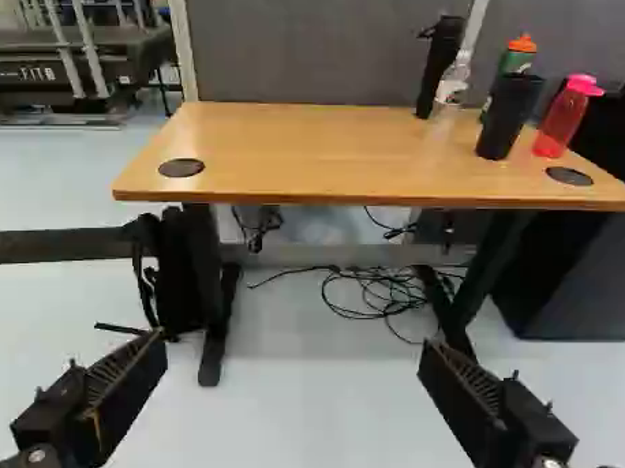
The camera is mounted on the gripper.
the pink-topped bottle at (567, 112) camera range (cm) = 69.8
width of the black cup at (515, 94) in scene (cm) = 8.1
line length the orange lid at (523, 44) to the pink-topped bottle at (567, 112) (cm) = 24.4
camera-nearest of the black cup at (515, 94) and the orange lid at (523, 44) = black cup
